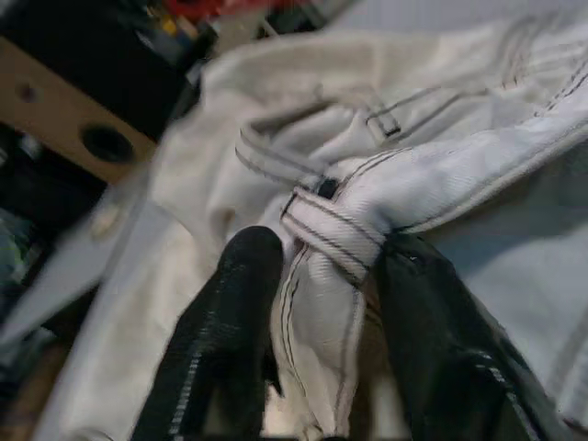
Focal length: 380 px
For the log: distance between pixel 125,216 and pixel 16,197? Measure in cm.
49.4

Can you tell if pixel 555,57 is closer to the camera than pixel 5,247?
Yes

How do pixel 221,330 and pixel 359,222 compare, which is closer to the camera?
pixel 221,330

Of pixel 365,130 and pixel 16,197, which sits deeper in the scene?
pixel 16,197

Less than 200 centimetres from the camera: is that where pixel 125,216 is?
Yes

